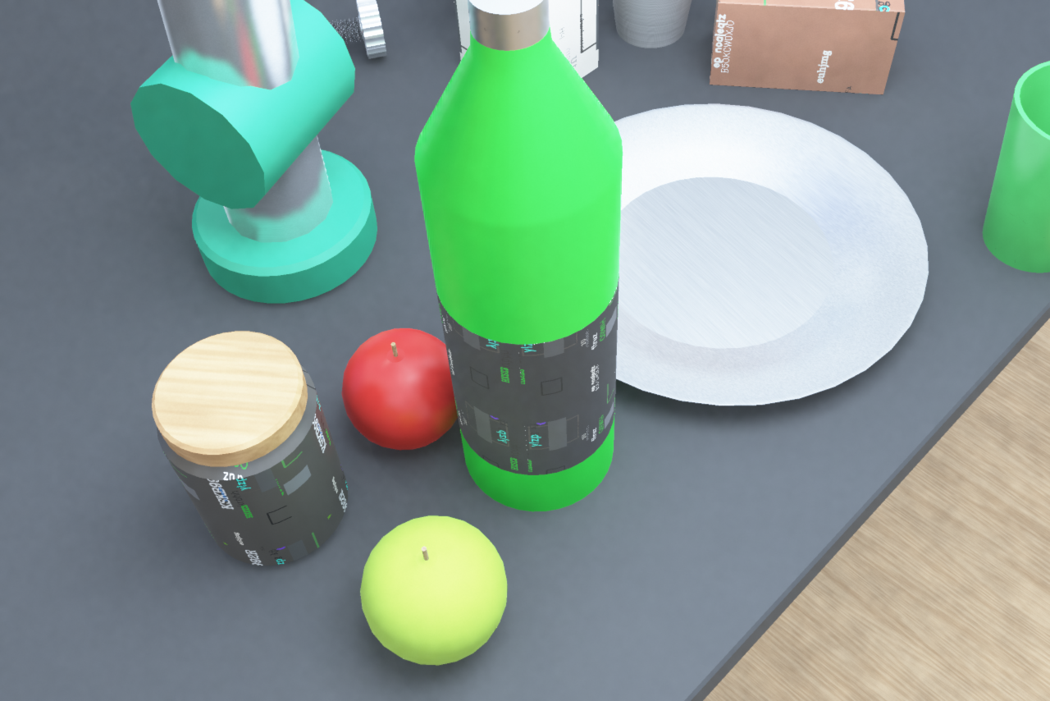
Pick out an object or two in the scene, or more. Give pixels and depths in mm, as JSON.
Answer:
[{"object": "plate", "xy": [757, 256], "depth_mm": 729}, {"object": "bottle", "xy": [526, 258], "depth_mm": 458}]

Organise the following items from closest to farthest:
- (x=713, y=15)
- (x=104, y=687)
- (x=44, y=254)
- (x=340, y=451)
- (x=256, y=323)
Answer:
(x=104, y=687) → (x=340, y=451) → (x=256, y=323) → (x=44, y=254) → (x=713, y=15)

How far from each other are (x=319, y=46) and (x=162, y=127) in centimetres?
10.2

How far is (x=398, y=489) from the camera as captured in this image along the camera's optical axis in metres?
0.640

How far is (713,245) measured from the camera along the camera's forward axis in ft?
2.419

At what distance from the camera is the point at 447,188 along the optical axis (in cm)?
44.6

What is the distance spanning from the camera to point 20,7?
94.3 centimetres

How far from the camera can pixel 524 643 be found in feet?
1.902

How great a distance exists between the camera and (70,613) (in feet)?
1.976

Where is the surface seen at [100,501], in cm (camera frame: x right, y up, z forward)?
(-24.6, -8.7, 64.4)

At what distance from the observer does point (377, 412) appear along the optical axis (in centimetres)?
61.1

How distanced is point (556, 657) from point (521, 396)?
5.63 inches

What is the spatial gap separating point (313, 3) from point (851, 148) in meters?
0.459

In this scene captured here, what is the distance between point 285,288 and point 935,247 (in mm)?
426

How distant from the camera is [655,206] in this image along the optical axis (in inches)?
29.97

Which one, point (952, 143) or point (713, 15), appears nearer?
point (952, 143)

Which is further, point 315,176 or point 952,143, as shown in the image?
point 952,143

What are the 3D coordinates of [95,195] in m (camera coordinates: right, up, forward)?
(-0.309, 0.111, 0.799)
